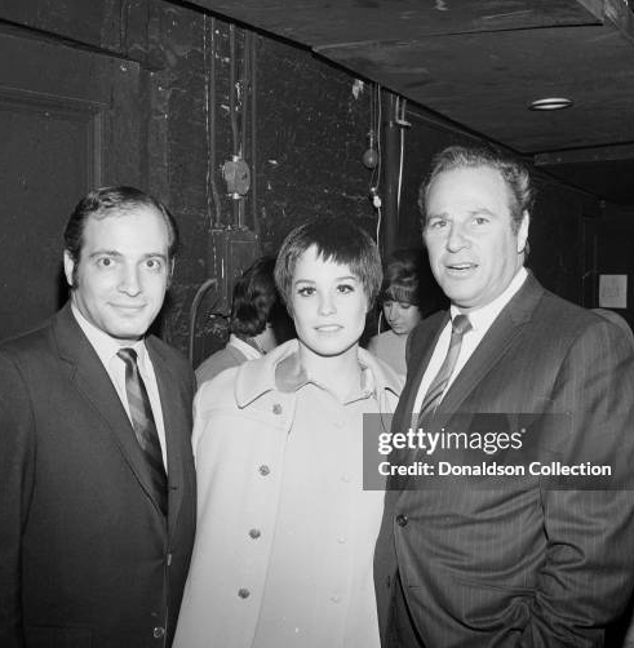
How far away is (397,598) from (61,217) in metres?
1.56

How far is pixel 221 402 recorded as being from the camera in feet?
7.39

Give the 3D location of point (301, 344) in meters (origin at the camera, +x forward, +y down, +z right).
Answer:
(2.33, 0.05, -0.04)

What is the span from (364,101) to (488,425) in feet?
8.81

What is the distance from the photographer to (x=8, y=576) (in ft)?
5.88

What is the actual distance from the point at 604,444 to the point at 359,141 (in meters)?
2.72

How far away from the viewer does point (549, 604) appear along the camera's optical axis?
1.91 metres

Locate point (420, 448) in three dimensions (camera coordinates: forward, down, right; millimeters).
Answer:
(2071, 300, 248)

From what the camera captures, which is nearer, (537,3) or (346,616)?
(346,616)

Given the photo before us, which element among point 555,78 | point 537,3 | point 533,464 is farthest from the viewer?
point 555,78

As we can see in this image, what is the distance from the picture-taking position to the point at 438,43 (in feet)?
9.90

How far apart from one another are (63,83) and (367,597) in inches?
71.2

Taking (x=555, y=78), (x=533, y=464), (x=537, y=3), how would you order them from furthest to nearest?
(x=555, y=78)
(x=537, y=3)
(x=533, y=464)

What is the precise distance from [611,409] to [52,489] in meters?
1.24

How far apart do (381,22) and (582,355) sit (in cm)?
144

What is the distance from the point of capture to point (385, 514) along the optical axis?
2174 mm

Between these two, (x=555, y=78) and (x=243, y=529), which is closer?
(x=243, y=529)

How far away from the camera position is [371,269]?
2.28m

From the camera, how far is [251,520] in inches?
83.6

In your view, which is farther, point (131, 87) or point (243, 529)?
point (131, 87)

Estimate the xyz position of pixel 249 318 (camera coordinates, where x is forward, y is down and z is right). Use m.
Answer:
(3.17, -0.02, -0.25)

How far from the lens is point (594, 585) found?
6.19 feet

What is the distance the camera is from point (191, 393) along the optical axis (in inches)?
94.1
